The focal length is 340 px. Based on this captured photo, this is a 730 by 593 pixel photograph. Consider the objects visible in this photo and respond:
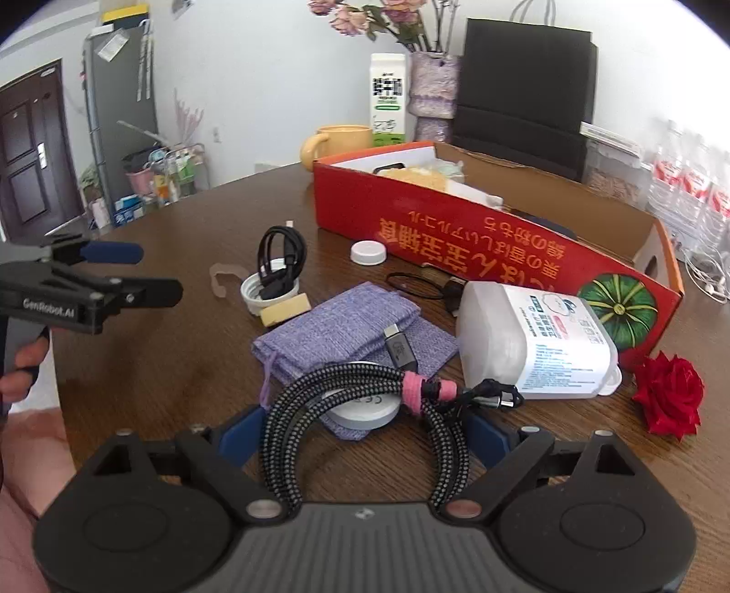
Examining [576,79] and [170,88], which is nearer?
[576,79]

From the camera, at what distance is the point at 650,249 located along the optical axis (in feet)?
0.853

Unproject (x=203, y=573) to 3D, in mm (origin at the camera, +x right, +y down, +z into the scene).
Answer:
(-24, 36, 36)

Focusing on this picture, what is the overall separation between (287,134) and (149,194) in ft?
4.820

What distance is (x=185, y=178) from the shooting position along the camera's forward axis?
1500 millimetres

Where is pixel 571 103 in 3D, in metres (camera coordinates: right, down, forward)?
(0.338, -0.372, 0.387)

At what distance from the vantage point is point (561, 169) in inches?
18.38

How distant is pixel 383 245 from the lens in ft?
0.970

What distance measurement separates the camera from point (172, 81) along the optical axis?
148.7cm

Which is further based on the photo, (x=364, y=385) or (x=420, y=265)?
(x=420, y=265)

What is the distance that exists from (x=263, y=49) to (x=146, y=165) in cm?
132.8

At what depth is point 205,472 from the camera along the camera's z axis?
65 millimetres

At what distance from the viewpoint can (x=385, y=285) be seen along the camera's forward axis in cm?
26.1

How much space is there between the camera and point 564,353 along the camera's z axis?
0.149 m

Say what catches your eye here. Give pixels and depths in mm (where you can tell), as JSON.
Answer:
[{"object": "worktop", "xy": [182, 365], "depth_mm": 195}, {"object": "red box", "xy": [502, 237], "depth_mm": 214}, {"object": "braided cable", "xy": [349, 375]}, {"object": "purple pouch", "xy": [347, 327], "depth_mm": 197}]

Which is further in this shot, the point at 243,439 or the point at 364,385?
the point at 364,385

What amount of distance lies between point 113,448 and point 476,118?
69.3 cm

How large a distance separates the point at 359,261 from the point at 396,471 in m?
0.186
